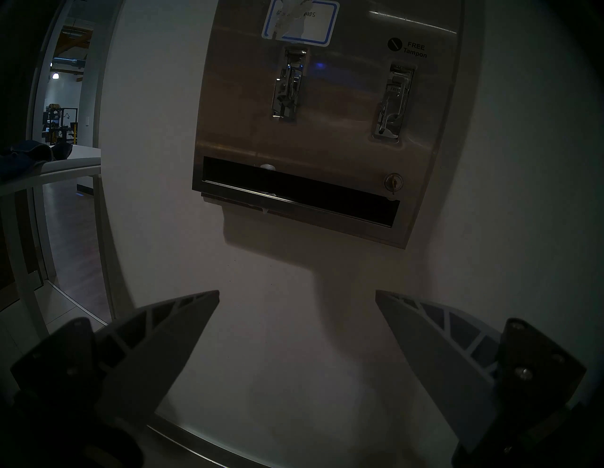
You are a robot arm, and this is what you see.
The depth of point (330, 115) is 0.260m.
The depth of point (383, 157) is 0.259m.
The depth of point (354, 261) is 0.358m.
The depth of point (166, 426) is 0.693m.
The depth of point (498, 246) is 0.296m.
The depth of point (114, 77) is 0.371m.
